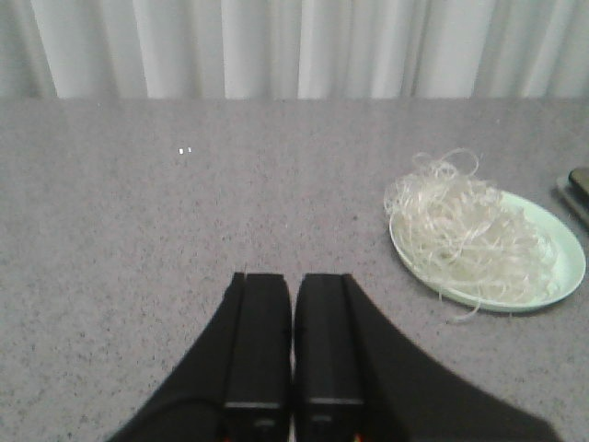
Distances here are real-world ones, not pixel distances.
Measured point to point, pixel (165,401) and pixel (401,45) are 29.9 in apart.
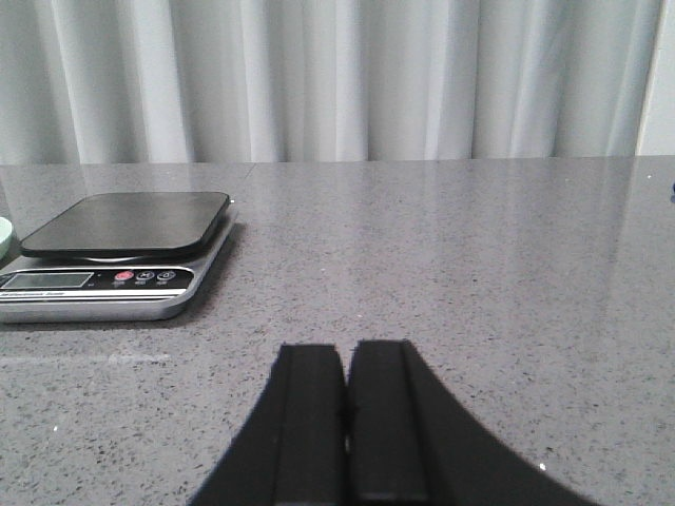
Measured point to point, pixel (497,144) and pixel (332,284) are 19.2 in apart.
